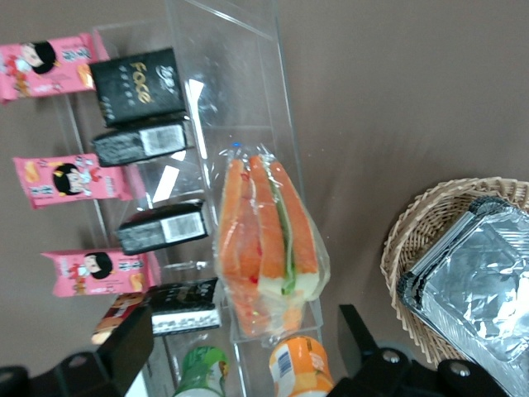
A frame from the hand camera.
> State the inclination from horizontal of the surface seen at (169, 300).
82°
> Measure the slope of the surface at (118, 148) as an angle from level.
4°
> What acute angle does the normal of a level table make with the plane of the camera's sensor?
79°
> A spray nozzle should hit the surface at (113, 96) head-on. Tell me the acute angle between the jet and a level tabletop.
89°
